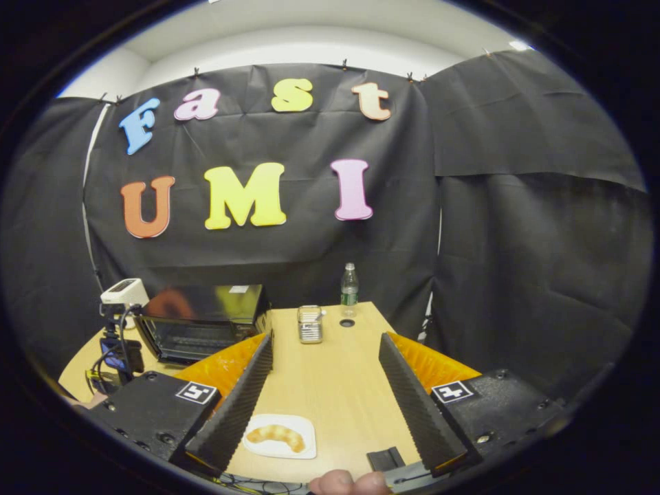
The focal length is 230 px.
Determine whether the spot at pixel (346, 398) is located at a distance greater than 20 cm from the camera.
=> yes
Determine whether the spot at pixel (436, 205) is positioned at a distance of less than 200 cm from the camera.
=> yes
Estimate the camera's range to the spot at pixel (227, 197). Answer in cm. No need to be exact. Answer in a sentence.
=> That's 84 cm.
